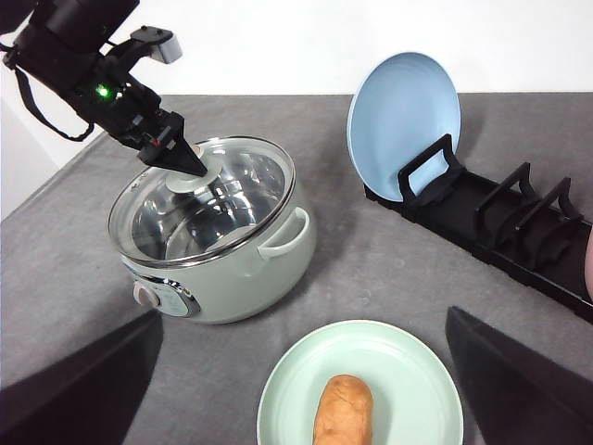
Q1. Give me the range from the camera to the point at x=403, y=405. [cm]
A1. About 42 centimetres from the camera.

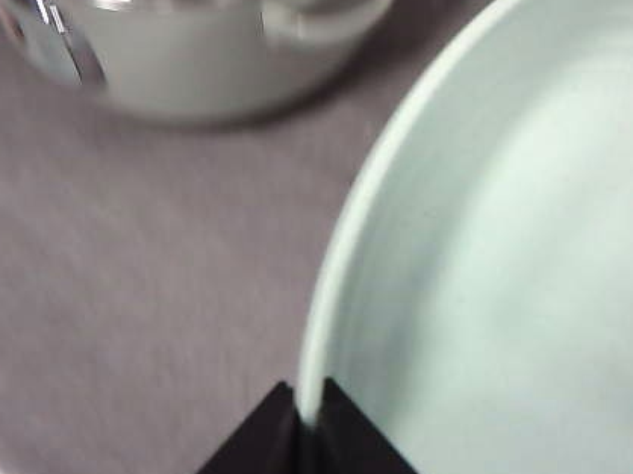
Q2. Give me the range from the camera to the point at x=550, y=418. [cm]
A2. About 17 centimetres from the camera.

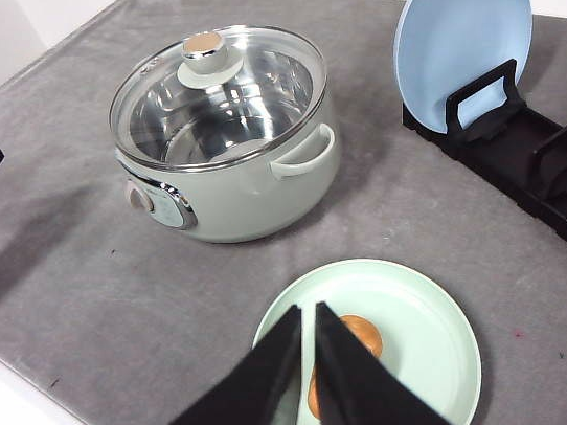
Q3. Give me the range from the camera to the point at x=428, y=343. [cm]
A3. About 43 centimetres from the camera.

